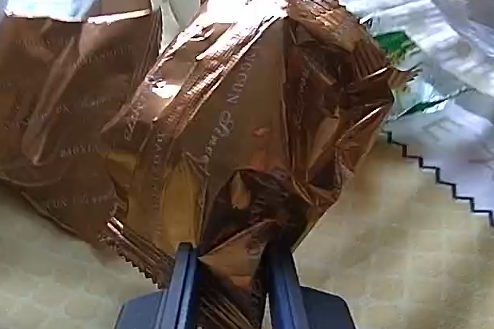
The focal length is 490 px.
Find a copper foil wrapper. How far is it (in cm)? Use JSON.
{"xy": [246, 132], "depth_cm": 11.5}
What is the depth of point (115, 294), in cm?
14.1
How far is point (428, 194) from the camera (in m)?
0.175
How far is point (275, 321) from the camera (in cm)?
9.1
